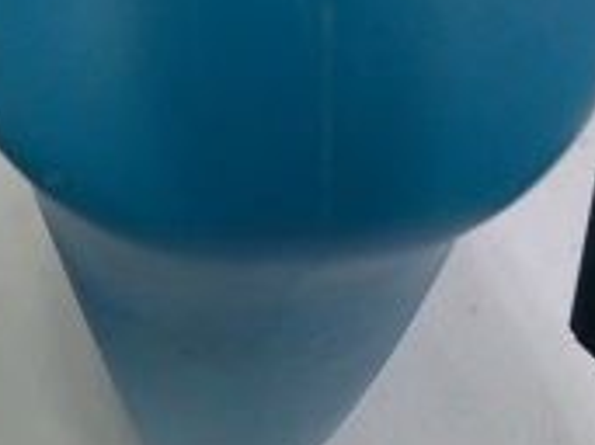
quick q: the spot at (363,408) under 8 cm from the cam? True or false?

false

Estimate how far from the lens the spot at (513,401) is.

19.5 cm

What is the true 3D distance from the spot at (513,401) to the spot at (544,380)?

1.0 cm

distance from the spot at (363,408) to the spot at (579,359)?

5.5 cm

